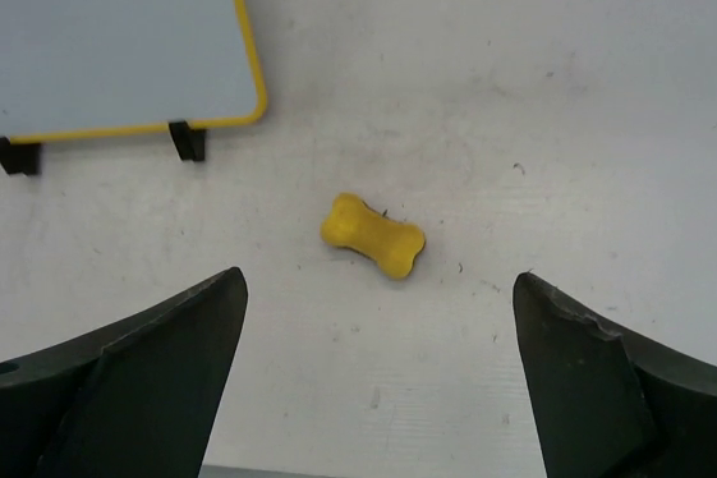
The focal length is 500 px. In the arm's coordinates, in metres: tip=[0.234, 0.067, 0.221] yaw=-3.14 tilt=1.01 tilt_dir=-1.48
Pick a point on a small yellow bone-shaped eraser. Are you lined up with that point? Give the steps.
Small yellow bone-shaped eraser: at (389, 242)
Where the gripper would land if lowered vertically: (431, 285)
Offset right in the picture ≈ -0.028 m
Offset up in the picture ≈ 0.030 m
Picture right, in the arm's axes = (cos(yaw), sin(yaw)) = (cos(-3.14), sin(-3.14)) = (-1.000, -0.002)
Picture up, in the arm's axes = (-sin(yaw), cos(yaw)) = (0.002, -1.000)
Move = offset right × picture right + offset up × picture up = -0.028 × (-1.000, -0.002) + 0.030 × (0.002, -1.000) = (0.028, -0.030) m
Target = tip + move = (0.234, 0.067) + (0.028, -0.030) = (0.262, 0.037) m
Length of the move = √(0.028² + (-0.030)²) = 0.041 m
Lined up (within 0.02 m)? 0.041 ≥ 0.02, so no
